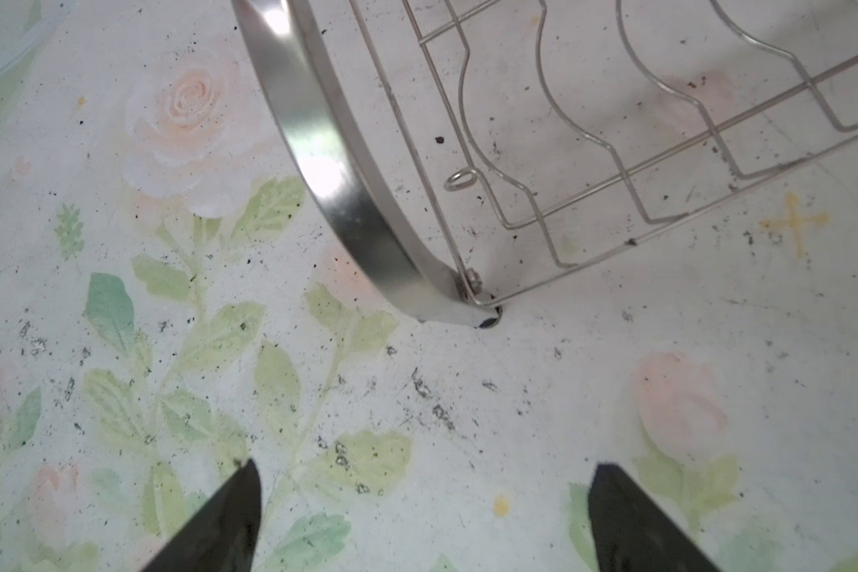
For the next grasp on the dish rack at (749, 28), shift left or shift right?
right

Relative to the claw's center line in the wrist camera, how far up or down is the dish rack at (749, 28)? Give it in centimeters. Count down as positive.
-7.6

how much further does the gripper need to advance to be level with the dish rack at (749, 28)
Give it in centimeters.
16.4

